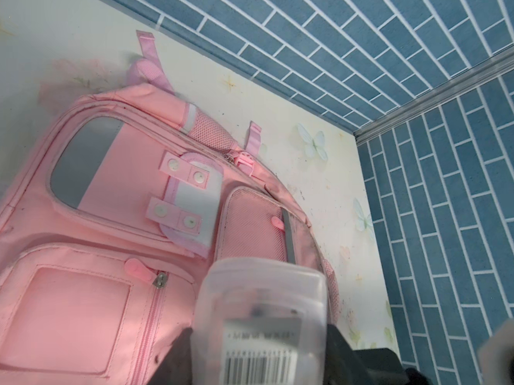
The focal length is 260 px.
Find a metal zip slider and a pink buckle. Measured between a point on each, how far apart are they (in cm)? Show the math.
Metal zip slider: at (161, 279), depth ≈ 25.9 cm
Pink buckle: at (164, 211), depth ≈ 28.1 cm
Difference in the image plane ≈ 6.1 cm
Depth difference = 28.1 - 25.9 = 2.2 cm
Total distance = √(difference in the image plane² + depth difference²) = √(6.1² + 2.2²) = 6.5 cm
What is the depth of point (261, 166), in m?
0.411
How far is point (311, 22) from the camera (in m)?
0.473
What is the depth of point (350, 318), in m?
0.547
